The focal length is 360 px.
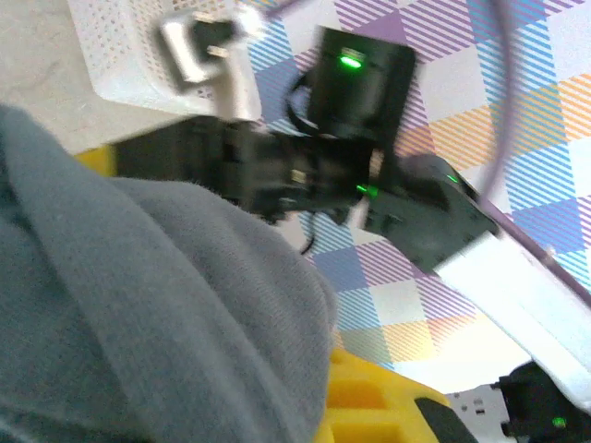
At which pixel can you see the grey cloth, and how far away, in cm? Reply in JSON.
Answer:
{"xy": [139, 305], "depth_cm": 5.5}

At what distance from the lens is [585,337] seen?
0.26 meters

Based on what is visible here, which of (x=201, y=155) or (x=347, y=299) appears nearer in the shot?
(x=201, y=155)

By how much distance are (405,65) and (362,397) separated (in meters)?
0.19

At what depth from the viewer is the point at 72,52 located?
39.6 centimetres

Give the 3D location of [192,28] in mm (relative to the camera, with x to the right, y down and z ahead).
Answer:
(-56, -109, 203)

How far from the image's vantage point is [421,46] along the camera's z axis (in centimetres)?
54.6

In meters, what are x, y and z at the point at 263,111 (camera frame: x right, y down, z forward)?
(-0.051, -0.199, 0.652)

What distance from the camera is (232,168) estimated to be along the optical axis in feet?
0.60

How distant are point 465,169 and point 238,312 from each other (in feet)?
1.98

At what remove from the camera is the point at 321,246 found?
0.70m

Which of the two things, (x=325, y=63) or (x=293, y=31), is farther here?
(x=293, y=31)

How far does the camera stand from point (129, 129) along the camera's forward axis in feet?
1.47

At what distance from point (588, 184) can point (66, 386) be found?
686mm

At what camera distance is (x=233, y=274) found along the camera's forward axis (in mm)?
68

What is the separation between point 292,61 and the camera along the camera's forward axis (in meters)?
0.61

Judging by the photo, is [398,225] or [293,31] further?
[293,31]

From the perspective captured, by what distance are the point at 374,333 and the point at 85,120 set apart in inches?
24.38
